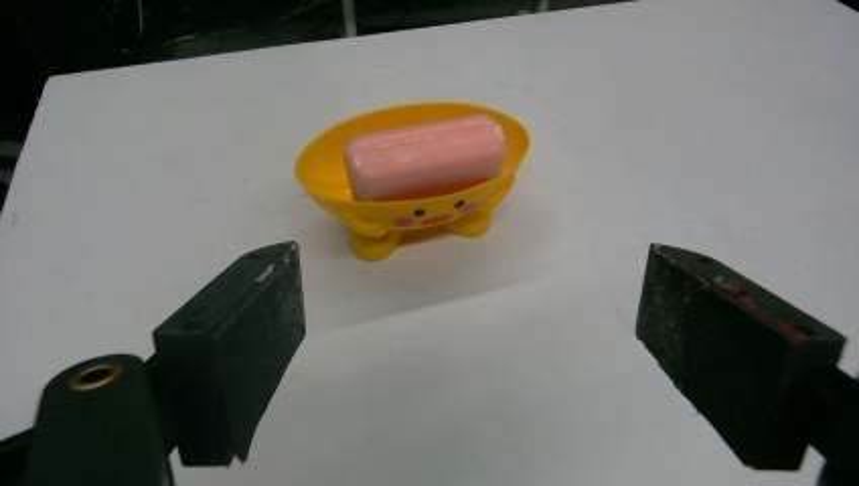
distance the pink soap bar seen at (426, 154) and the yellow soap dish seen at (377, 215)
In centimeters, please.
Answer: 3.8cm
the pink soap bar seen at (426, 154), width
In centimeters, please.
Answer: 3.3cm
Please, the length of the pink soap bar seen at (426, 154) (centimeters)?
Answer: 7.5cm
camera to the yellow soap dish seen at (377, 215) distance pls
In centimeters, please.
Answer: 21.5cm
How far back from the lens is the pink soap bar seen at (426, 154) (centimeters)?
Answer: 20.2cm
